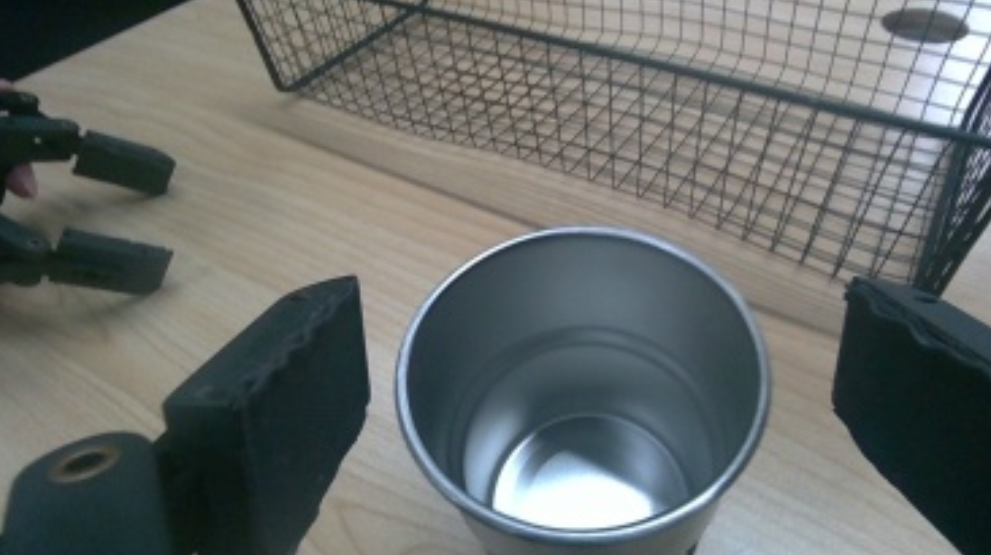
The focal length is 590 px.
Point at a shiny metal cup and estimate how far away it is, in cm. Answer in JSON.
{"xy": [583, 388], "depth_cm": 18.6}
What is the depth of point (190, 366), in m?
0.24
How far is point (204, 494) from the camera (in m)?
0.06
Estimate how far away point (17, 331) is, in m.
0.26
